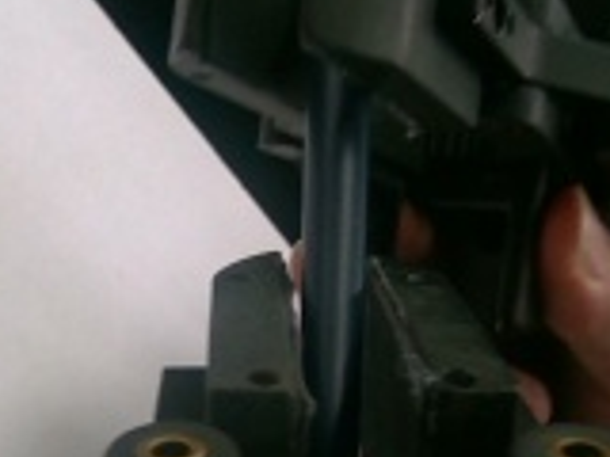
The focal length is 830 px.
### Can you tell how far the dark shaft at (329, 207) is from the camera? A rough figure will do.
4 inches.

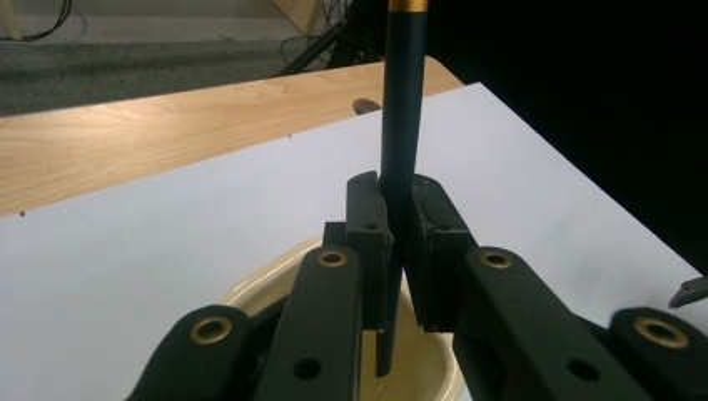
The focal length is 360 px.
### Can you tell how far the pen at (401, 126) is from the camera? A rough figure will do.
3 inches.

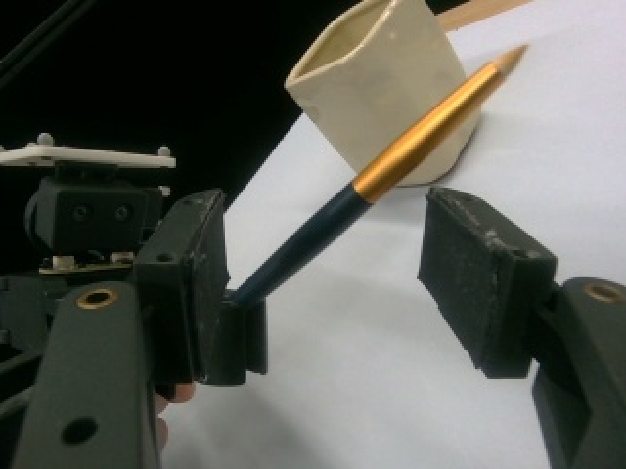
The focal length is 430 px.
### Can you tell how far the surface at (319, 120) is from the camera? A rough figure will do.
11 inches.

